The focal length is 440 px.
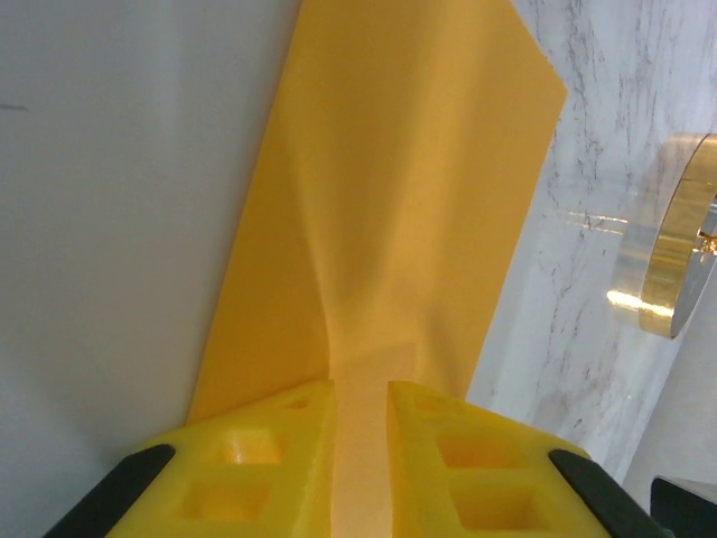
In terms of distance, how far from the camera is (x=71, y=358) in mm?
55

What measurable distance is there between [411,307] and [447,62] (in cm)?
5.5

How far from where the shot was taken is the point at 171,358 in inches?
2.58

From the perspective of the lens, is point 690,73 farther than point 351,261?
Yes

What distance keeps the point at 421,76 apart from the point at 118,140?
0.190 feet

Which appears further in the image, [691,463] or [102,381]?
[691,463]

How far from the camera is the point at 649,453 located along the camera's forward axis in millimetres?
616

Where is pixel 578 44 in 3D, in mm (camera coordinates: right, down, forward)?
(65, -66, 128)

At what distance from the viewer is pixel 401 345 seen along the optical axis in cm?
10.8

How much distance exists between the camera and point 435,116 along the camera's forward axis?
9.2 cm

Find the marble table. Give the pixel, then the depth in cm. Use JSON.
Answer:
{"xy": [571, 336], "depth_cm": 21.0}

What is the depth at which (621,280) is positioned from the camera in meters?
0.249

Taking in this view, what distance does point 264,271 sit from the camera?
2.85 inches

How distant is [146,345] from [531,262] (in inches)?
4.96

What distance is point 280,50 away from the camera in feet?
0.208

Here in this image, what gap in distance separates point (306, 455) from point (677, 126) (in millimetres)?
274

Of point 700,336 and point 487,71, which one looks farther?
point 700,336

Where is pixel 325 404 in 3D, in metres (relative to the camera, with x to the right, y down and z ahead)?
(-0.006, 0.025, 0.079)
